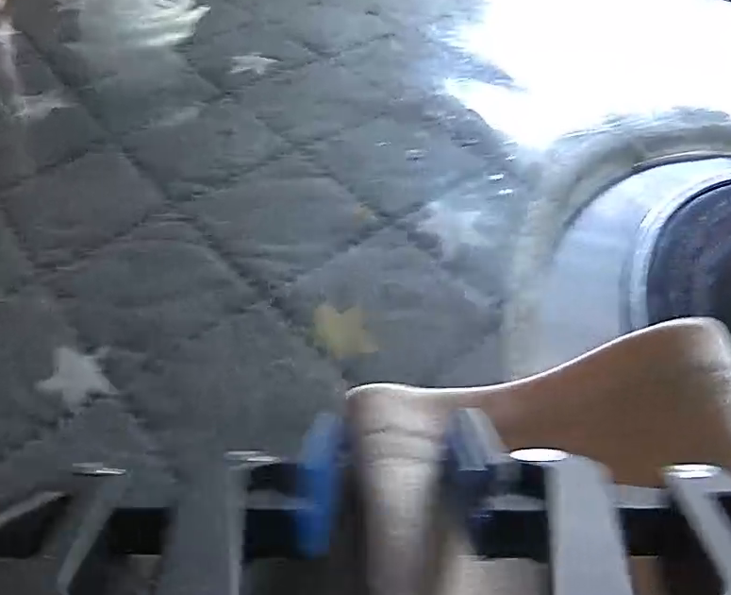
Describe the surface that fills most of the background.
It is a grey fabric-like surface with a quilted diamond pattern and scattered white and yellow stars.
How far apart are the surface at (555, 354) and the point seen at (164, 179) in real space, point to point, in m? Answer in JSON.
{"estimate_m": 0.150}
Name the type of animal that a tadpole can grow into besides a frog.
A tadpole can also grow into a toad.
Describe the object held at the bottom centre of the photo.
It is a smooth, tan or light brown object with a narrow end between the gripper's jaws and a wider part stretching to the right.
Could you check if the point seen at (164, 179) is closer to the camera than 0.5 metres? Answer in JSON.
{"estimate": true}
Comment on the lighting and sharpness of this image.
The image is rather blurry, with a very bright, overexposed glare in the upper right.
Is the surface at (656, 128) at less than 0.2 metres from the camera? Answer in JSON.
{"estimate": false}
